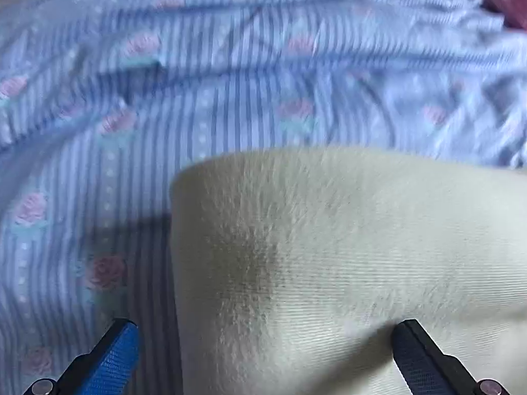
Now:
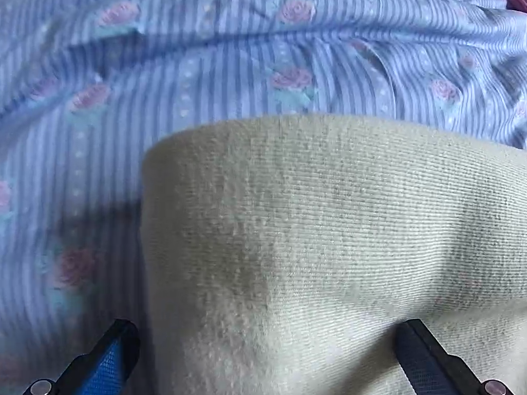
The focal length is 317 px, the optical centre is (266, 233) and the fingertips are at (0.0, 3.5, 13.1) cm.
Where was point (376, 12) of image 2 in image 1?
[373, 43]
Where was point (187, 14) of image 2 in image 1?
[204, 48]
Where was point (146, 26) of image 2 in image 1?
[166, 58]
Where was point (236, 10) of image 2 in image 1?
[247, 44]
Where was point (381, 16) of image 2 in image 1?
[377, 47]
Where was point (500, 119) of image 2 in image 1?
[487, 140]
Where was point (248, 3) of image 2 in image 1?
[258, 38]
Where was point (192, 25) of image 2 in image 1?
[208, 59]
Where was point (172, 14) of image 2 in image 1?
[190, 47]
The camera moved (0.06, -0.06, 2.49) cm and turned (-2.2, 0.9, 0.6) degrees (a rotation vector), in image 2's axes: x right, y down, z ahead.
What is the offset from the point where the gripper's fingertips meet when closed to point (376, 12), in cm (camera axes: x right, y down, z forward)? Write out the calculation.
Same point in image 1: (373, 43)
Lens distortion: too large to triangulate
Depth by eye ≈ 16.4 cm
Right of the camera ≈ 7.4 cm
Down from the camera ≈ -14.8 cm
Offset = (right, down, depth) − fingertips = (7.4, -14.8, 16.4) − (0.0, 3.5, 13.1) = (7.4, -18.3, 3.3) cm
If I closed now, would that point be between the fingertips? no
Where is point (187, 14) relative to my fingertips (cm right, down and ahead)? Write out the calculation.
Same point in image 1: (204, 48)
Lens distortion: too large to triangulate
Depth by eye ≈ 14.1 cm
Right of the camera ≈ -4.4 cm
Down from the camera ≈ -12.2 cm
Offset = (right, down, depth) − fingertips = (-4.4, -12.2, 14.1) − (0.0, 3.5, 13.1) = (-4.4, -15.7, 1.0) cm
If I closed now, would that point be between the fingertips? no
